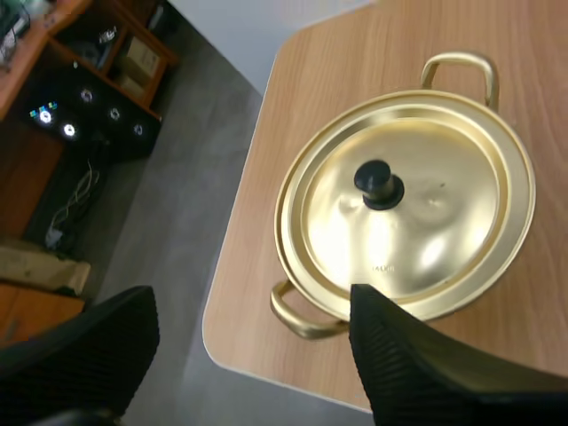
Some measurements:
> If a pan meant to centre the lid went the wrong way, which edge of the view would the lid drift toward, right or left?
right
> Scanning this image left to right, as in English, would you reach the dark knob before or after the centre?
after
